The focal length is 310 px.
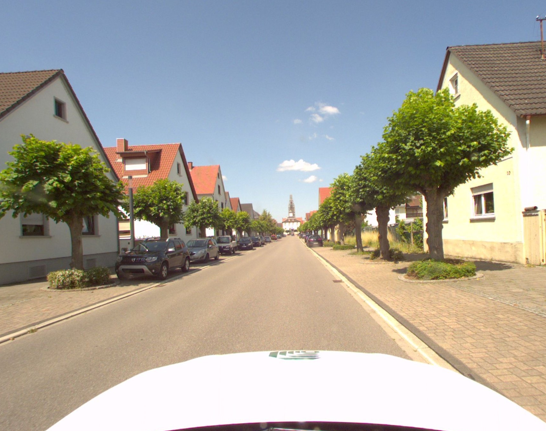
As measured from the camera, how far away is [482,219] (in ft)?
38.8

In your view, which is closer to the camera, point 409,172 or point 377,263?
point 409,172

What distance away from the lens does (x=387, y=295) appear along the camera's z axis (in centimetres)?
711

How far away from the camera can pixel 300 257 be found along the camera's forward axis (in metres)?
20.2

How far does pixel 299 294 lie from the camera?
7.82 metres

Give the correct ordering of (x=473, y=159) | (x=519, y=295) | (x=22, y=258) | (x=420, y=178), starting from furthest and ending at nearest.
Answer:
(x=22, y=258), (x=420, y=178), (x=473, y=159), (x=519, y=295)

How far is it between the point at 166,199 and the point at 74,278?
6982 millimetres

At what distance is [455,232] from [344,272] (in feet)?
20.8

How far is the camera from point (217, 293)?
8.37 m

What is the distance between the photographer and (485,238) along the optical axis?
11.6 meters

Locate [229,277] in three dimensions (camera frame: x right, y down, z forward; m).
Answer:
(-1.62, 2.36, 11.85)

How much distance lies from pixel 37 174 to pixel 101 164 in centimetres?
172

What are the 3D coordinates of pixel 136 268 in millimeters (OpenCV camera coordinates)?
(-4888, 1927, 11401)

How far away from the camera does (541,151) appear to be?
9770 millimetres

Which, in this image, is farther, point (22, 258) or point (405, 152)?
point (22, 258)

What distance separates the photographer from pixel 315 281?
394 inches

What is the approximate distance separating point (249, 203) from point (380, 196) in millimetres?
67599

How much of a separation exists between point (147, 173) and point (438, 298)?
84.8 feet

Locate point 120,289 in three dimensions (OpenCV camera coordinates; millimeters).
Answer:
(-5158, 2509, 10719)

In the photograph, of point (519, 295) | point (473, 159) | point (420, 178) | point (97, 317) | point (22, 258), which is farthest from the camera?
point (22, 258)

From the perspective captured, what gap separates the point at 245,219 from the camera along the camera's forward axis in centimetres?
4395

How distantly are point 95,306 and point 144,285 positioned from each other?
3.48 meters

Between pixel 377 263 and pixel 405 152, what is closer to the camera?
pixel 405 152
